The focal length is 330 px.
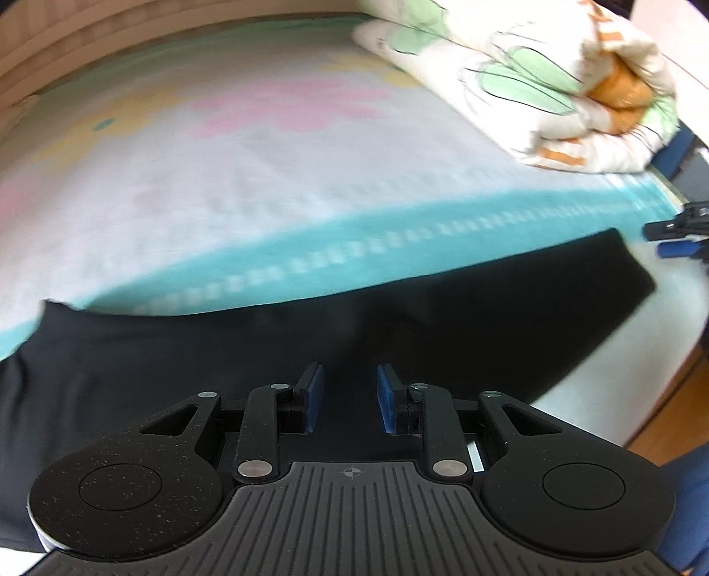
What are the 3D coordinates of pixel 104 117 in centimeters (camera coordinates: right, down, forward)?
(-50.7, -38.7, 43.9)

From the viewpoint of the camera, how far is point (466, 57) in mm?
404

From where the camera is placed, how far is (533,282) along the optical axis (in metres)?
0.292

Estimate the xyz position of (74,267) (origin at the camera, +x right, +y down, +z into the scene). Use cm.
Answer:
(-30.1, -4.4, 25.8)

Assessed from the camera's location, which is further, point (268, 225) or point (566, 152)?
point (566, 152)

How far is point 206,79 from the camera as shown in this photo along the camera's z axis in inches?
20.05

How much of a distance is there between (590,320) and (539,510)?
0.313 m

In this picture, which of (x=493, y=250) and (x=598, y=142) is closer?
(x=493, y=250)

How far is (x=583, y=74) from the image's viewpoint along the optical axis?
0.281 metres

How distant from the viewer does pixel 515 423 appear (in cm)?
8.2

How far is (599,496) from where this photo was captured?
46 mm

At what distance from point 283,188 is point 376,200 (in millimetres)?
100

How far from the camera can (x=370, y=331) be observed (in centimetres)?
22.4

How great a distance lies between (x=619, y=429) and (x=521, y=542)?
0.292 m

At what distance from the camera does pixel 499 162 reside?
16.11 inches

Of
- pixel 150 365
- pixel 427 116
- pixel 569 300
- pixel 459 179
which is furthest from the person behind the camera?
pixel 427 116

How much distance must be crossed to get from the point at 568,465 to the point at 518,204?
38.0cm

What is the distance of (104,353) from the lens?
7.68 inches

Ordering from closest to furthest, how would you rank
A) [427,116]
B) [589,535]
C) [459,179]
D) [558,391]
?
[589,535] < [558,391] < [459,179] < [427,116]

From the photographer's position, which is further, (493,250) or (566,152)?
(566,152)

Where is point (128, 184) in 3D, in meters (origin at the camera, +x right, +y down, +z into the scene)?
(-0.291, -0.160, 0.329)

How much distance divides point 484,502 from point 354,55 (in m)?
0.848

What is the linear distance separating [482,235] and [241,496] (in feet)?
1.089
